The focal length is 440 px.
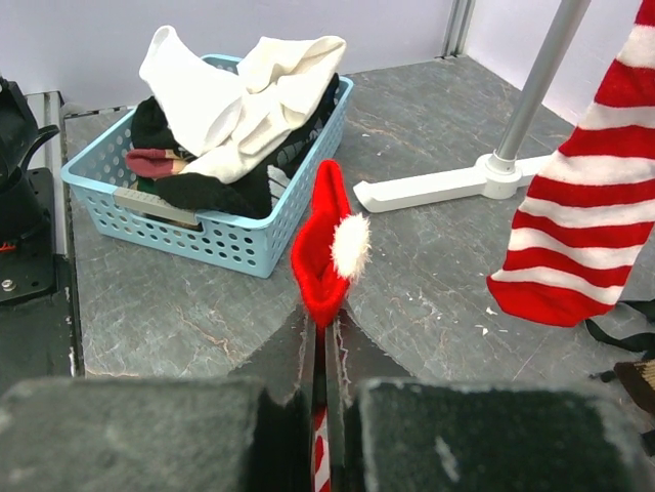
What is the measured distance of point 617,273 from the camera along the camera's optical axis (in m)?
0.254

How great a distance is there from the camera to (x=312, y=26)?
2.499 ft

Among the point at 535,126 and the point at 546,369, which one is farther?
the point at 535,126

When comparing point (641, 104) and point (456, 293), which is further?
point (456, 293)

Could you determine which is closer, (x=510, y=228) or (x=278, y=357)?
(x=278, y=357)

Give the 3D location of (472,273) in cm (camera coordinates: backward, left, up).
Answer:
(-45.1, -14.8, -2.8)

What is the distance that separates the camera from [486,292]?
43.5 centimetres

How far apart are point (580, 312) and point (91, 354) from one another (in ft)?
1.220

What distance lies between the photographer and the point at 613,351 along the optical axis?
1.291ft

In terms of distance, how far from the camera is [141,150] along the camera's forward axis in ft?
1.492

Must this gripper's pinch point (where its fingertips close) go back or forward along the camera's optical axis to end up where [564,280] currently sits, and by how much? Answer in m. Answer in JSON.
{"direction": "forward", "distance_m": 0.121}

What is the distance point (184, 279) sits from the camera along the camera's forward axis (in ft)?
1.399

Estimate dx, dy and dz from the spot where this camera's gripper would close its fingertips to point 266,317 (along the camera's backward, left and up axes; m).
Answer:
(-0.251, 0.053, -0.047)

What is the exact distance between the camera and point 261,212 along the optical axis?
0.407 m

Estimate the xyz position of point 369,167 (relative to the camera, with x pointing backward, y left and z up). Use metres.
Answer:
(-0.569, -0.055, 0.101)

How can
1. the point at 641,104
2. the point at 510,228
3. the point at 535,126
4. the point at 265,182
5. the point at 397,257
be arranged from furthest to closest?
the point at 535,126 → the point at 510,228 → the point at 397,257 → the point at 265,182 → the point at 641,104

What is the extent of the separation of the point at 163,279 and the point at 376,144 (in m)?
0.337

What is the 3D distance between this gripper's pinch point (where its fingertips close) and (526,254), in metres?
0.170

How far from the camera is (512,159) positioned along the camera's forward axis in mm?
519

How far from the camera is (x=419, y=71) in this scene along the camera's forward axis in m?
0.780

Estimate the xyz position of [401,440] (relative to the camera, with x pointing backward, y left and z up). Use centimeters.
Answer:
(-3.0, -0.5, -1.3)

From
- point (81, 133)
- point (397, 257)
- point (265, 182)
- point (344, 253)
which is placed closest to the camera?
point (344, 253)

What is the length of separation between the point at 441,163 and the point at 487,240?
0.145 meters

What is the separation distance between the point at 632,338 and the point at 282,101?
1.284 ft

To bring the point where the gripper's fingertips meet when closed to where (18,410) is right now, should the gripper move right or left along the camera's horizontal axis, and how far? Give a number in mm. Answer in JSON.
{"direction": "left", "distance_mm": 21}

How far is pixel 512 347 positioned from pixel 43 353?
400mm

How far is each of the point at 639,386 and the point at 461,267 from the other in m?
0.197
